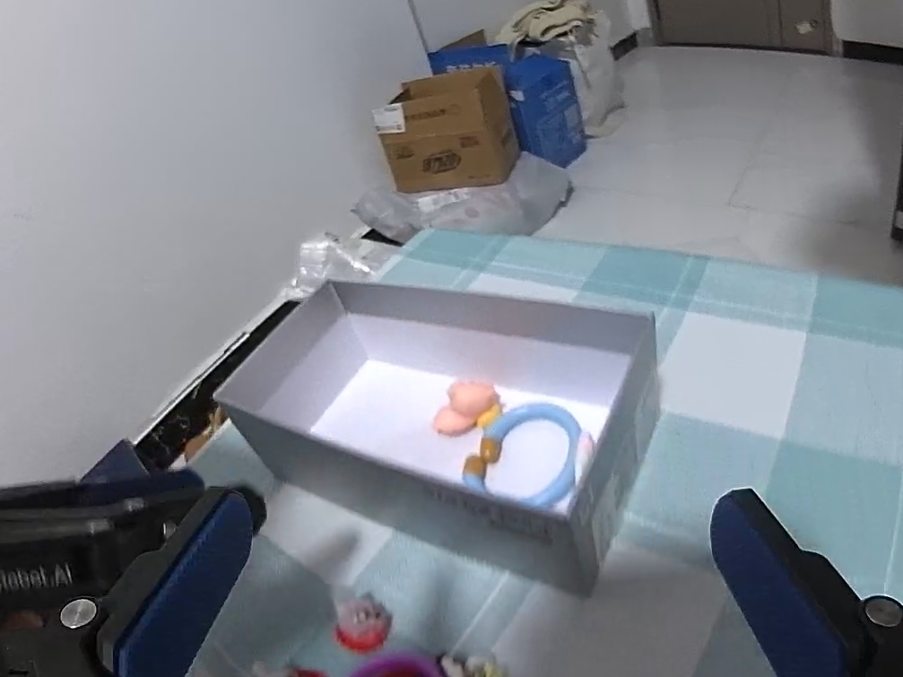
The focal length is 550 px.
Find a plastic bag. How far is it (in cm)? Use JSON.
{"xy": [515, 208], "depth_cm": 115.2}
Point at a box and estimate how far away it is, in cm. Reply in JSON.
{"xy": [446, 131], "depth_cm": 111.5}
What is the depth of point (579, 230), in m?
1.192
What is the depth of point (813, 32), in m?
1.776
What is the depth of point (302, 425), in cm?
29.5
